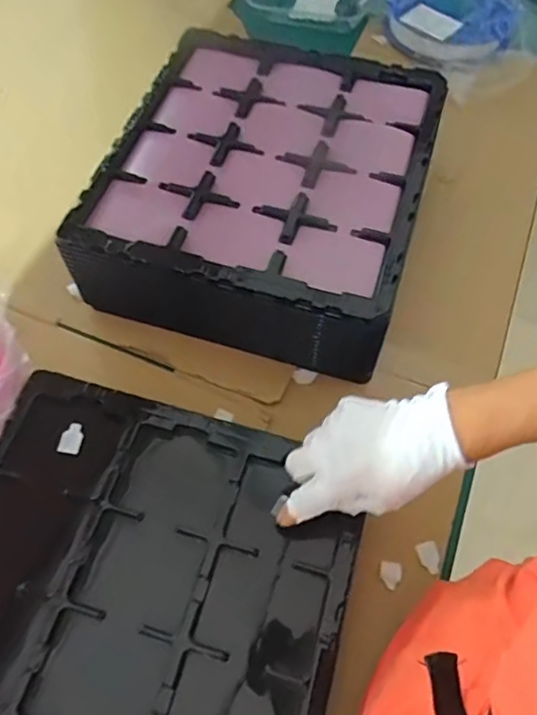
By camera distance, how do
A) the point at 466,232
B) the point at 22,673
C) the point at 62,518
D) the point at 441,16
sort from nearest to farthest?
the point at 22,673, the point at 62,518, the point at 466,232, the point at 441,16

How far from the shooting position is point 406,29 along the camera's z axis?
0.856 meters

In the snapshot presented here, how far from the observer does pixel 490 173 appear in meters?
0.796

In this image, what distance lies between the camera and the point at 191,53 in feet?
2.321

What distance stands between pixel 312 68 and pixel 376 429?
1.542 feet

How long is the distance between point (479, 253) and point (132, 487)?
538mm

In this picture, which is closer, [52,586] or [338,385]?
[52,586]

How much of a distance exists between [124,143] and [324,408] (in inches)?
14.12

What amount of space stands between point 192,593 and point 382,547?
0.184 metres

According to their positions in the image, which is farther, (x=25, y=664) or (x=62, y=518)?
(x=62, y=518)

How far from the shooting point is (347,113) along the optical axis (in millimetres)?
649

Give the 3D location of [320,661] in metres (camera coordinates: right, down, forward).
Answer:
(0.040, 0.236, 0.449)

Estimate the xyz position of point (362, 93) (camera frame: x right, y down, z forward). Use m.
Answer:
(0.110, -0.311, 0.676)

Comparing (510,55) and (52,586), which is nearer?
(52,586)

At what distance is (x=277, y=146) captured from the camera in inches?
24.93

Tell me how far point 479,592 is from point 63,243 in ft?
1.566

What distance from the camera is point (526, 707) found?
8.82 inches

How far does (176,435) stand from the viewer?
53.0 cm

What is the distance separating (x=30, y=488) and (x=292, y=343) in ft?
0.930

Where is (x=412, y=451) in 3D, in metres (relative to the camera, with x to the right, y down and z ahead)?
(0.104, 0.068, 0.417)

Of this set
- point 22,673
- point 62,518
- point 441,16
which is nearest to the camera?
point 22,673

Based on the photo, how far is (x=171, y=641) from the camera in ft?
1.509

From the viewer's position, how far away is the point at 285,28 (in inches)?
34.89
